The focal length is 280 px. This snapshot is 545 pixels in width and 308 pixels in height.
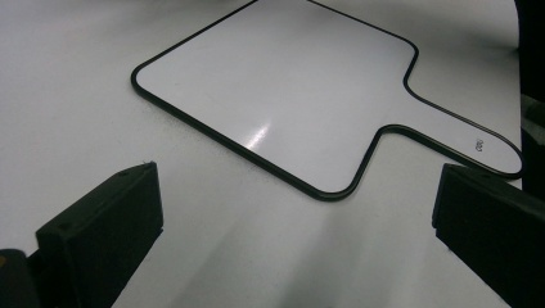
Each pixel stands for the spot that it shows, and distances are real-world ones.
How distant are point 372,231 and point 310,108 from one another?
0.088m

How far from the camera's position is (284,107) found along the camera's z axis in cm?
18.7

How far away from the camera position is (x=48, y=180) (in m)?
0.139

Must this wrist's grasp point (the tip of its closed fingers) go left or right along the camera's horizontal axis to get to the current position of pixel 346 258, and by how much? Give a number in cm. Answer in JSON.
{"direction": "right", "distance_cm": 2.6}

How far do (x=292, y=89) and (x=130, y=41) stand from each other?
13.2 centimetres

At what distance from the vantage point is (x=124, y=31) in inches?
8.73

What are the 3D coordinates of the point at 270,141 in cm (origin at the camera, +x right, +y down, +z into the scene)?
(-0.1, -0.7, 16.7)

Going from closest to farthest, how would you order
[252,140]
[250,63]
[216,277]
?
1. [216,277]
2. [252,140]
3. [250,63]

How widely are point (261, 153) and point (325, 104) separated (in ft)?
0.211

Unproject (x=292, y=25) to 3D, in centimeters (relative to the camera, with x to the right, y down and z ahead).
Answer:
(1.8, -11.9, 25.5)

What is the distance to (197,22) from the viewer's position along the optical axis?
244mm

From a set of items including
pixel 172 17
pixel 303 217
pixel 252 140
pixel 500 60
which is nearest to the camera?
pixel 303 217

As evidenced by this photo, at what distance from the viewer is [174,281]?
0.389 feet

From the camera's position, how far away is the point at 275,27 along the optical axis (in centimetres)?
24.9

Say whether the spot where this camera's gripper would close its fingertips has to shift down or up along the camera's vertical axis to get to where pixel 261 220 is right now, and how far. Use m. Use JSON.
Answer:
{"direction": "down", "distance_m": 0.026}

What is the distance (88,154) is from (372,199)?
158mm

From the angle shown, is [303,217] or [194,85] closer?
[303,217]

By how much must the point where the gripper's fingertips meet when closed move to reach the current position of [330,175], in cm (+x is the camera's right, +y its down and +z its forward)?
(2.3, 0.4, 4.5)

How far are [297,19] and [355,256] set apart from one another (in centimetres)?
21.9

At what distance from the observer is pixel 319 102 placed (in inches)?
7.68

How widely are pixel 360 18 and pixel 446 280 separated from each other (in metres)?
0.254

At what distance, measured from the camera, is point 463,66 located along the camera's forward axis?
10.15 inches

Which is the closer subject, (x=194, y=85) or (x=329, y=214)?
(x=329, y=214)

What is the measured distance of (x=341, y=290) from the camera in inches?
4.92

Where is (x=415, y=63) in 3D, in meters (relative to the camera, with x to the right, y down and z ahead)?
(0.128, -0.081, 0.248)

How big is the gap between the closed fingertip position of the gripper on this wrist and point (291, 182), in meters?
0.041

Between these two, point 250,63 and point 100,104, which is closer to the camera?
point 100,104
